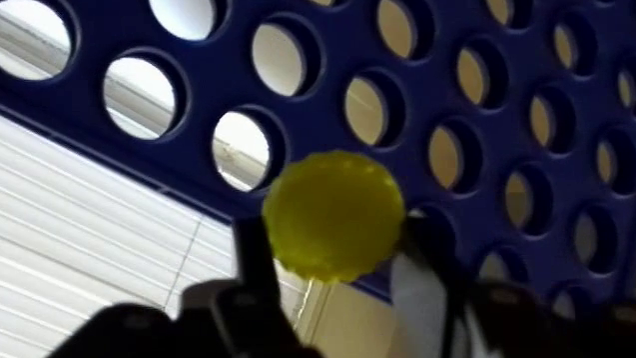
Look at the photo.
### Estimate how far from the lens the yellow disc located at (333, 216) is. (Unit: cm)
16.1 centimeters

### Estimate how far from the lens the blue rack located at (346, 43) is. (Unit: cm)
24.1 centimeters

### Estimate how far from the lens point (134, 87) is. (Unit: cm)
76.6 centimeters

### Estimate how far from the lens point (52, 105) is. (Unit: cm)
19.0 centimeters

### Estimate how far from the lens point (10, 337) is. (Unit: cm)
69.2 centimeters

